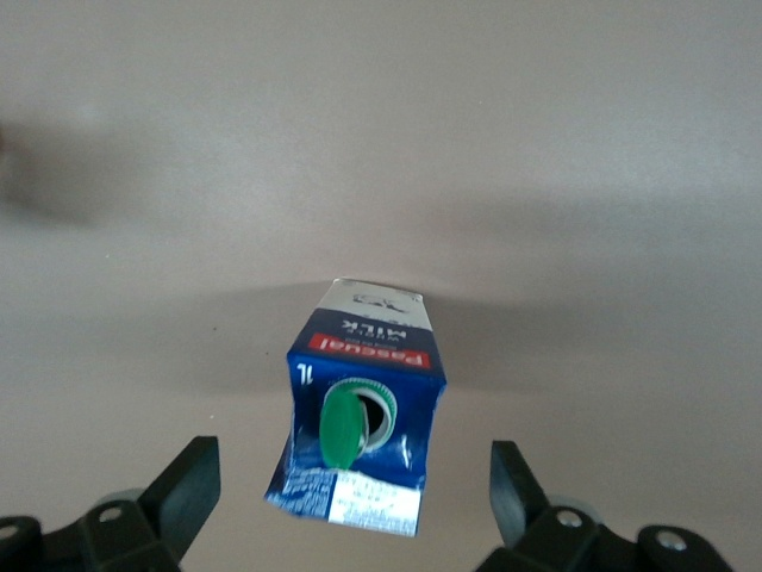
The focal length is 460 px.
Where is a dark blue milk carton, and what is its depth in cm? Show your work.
Location: (366, 370)
Endpoints: (293, 391), (433, 418)
Apparent size = sqrt((433 - 293)**2 + (418 - 391)**2) = 143 px
Physical size ~ 6.2 cm
Depth = focal length * physical size / apparent size = 460 * 6.2 / 143 = 19.9 cm
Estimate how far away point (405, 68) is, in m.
0.35
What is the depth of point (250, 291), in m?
0.39
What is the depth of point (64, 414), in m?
0.41
